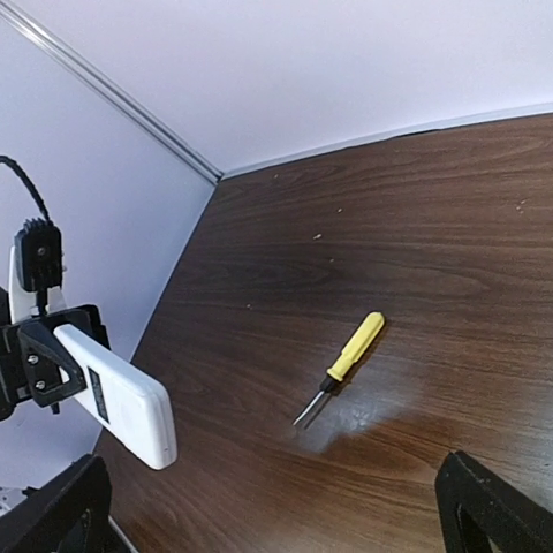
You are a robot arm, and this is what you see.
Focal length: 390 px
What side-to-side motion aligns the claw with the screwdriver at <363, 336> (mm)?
It comes to 96 mm right.
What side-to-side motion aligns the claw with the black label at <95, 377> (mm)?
It comes to 107 mm left.
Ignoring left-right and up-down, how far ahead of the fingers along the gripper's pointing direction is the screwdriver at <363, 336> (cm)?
About 27.2 cm.
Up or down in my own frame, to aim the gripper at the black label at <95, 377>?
You'd move down.
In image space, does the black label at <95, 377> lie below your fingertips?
No.
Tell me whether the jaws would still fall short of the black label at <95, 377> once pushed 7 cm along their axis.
Yes.
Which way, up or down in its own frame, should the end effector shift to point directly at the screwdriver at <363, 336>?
It's down in the gripper's frame.
